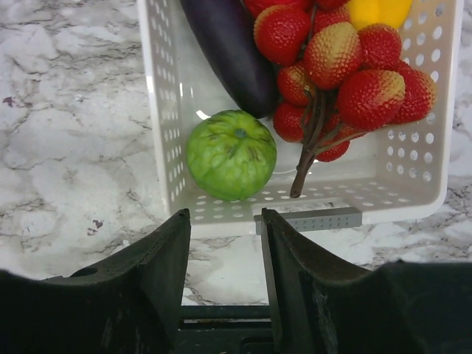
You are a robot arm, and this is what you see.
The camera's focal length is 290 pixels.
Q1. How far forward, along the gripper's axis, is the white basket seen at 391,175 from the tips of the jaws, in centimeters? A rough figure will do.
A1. 9 cm

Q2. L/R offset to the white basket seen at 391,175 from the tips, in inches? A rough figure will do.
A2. right 6 in

